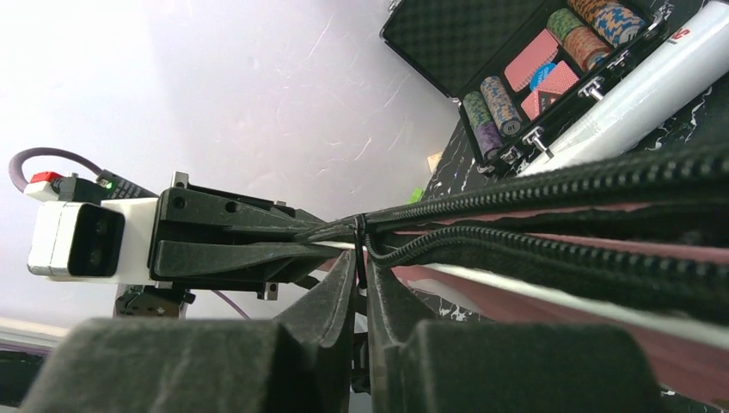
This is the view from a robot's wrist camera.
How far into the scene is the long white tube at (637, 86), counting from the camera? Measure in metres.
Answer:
0.408
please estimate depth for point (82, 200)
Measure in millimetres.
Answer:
217
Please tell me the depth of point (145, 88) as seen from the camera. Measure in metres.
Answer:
0.637
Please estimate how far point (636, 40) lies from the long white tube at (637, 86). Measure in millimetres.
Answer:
93
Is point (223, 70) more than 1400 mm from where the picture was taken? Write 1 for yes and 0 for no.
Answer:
0
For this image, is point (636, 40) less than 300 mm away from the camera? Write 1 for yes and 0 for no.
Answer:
0
